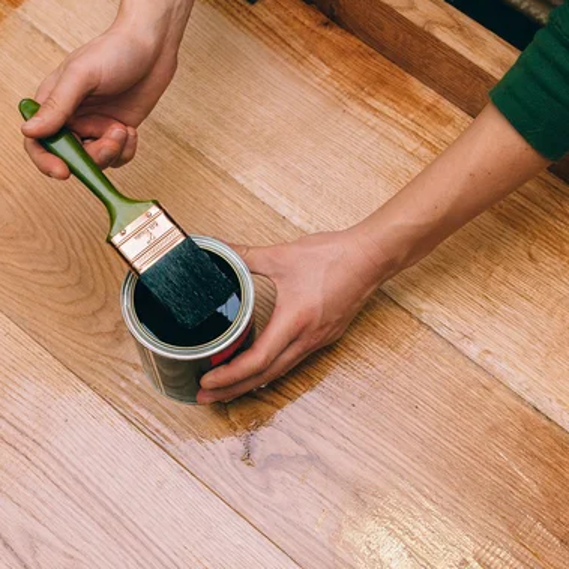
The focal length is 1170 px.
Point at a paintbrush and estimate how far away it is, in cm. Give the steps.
Location: (146, 237)
Opposite edges: (23, 102), (212, 313)
Size in the image = sqrt((212 - 23)^2 + (313 - 102)^2) = 283 px
Real size ≈ 20.1 cm
Depth = focal length * real size / size in the image = 1170 * 20.1 / 283 = 83.1 cm
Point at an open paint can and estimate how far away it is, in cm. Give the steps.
Location: (197, 344)
Opposite edges: (146, 374), (246, 266)
Size in the image = sqrt((246 - 146)^2 + (374 - 266)^2) = 147 px
Real size ≈ 10.9 cm
Depth = focal length * real size / size in the image = 1170 * 10.9 / 147 = 86.8 cm
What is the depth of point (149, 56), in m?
1.016
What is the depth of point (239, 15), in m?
1.151
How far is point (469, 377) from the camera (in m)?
1.008
